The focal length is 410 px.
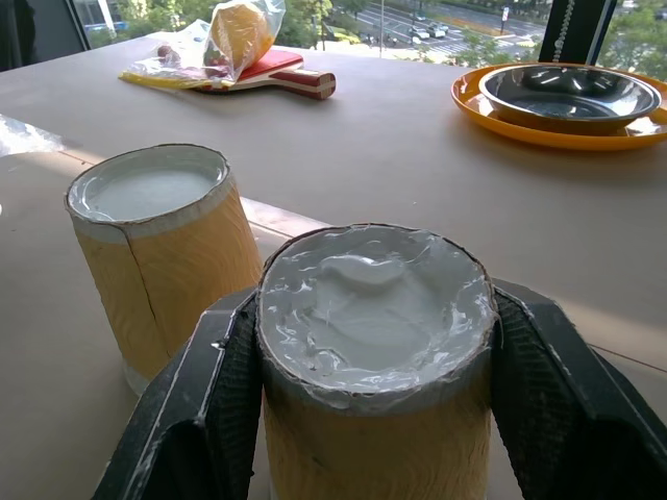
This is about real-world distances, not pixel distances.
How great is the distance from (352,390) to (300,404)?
1.1 centimetres

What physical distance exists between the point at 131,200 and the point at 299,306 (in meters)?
0.08

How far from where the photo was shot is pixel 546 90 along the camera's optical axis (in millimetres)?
393

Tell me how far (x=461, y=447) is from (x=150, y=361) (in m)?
0.12

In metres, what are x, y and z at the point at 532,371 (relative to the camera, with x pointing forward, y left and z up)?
(0.069, -0.035, -0.021)

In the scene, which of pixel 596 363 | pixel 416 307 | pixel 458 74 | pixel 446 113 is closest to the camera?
pixel 596 363

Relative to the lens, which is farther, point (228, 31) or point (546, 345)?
point (228, 31)

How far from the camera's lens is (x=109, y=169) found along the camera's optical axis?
14.6 centimetres

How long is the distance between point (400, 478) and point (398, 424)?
0.045 ft

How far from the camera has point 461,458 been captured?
8.1 centimetres

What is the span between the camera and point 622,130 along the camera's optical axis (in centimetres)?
31.6

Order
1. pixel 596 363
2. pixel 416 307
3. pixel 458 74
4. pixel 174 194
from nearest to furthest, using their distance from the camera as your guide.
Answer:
pixel 596 363 < pixel 416 307 < pixel 174 194 < pixel 458 74

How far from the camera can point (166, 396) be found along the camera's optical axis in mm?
62

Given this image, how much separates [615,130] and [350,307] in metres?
0.33

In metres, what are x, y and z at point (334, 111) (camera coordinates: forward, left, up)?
(0.395, -0.004, 0.135)

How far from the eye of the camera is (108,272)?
133 mm

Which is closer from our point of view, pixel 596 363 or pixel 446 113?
pixel 596 363

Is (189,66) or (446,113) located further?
(189,66)

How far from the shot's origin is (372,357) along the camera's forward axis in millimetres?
79

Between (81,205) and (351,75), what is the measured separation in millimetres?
408

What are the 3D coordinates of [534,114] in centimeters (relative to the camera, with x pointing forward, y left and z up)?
(32.0, -16.1, 10.9)

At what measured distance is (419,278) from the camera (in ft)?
0.30

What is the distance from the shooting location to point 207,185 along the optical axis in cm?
13.6
